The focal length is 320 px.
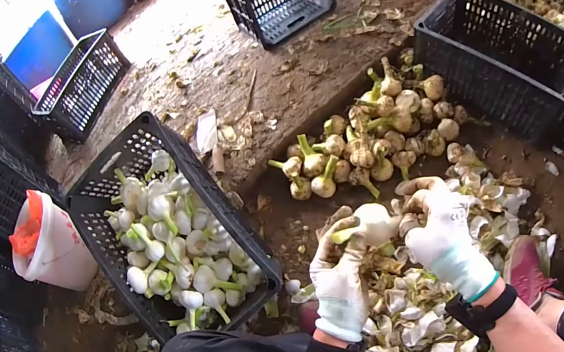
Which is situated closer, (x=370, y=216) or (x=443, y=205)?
(x=443, y=205)

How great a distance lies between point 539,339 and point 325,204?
0.610 meters

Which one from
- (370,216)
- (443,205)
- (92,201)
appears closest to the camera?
(443,205)

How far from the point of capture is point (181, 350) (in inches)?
13.90

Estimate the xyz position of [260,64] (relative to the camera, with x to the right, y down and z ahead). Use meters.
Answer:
(-0.082, -0.345, 0.960)

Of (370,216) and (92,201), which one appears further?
(92,201)

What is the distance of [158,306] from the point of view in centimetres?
63.9

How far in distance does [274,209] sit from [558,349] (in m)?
0.718

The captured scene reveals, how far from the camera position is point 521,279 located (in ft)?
1.612

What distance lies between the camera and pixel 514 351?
0.246m

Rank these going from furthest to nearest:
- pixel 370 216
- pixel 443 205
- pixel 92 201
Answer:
pixel 92 201
pixel 370 216
pixel 443 205

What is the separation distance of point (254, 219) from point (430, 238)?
57.0 cm

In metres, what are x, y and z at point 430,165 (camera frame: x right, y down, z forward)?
(0.382, -0.027, 0.760)

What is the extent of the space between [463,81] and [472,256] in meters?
0.610

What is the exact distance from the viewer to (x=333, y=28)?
93.7cm

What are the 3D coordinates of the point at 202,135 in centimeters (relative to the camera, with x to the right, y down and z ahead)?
(-23.5, -11.3, 90.0)

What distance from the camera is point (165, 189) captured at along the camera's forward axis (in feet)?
2.154

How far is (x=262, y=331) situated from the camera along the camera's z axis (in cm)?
73.9

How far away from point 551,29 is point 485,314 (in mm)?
855

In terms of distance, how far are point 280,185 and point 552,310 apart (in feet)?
2.396

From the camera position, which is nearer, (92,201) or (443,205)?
(443,205)

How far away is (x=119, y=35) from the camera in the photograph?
154.9cm

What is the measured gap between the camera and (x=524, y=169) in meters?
0.655
